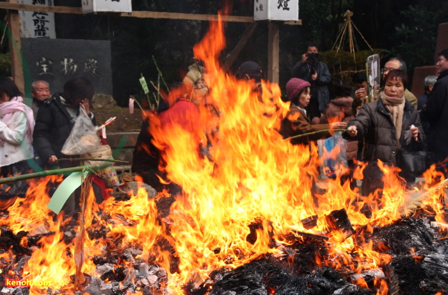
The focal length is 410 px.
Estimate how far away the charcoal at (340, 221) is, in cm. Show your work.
Edges: (334, 210), (346, 238)
Real span ≈ 28.4 cm
Span in the image = sqrt((346 - 334)^2 + (238 - 210)^2) = 30 px
Depth = focal length * real span / span in the image = 410 * 28.4 / 30 = 388.1 cm
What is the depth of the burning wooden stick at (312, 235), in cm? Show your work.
Edges: (292, 230), (328, 238)
Real span ≈ 32.6 cm
Span in the image = sqrt((328 - 292)^2 + (238 - 230)^2) = 37 px
Depth = focal length * real span / span in the image = 410 * 32.6 / 37 = 361.2 cm
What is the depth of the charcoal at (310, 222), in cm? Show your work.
Edges: (302, 223), (317, 216)
Real span ≈ 16.1 cm
Span in the image = sqrt((317 - 302)^2 + (223 - 216)^2) = 17 px
Depth = focal length * real span / span in the image = 410 * 16.1 / 17 = 388.3 cm
